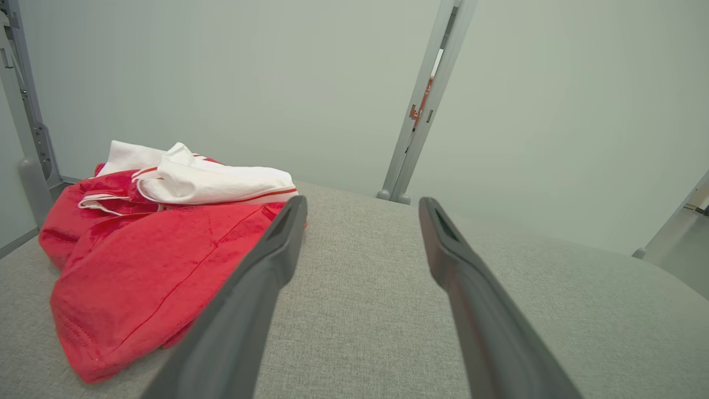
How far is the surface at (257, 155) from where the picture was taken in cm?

Looks like 75.6 cm.

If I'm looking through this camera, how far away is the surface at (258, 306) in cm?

6.6 cm or so.

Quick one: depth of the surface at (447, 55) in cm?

64.9 cm.

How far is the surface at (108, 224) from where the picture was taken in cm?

The depth is 22.7 cm.

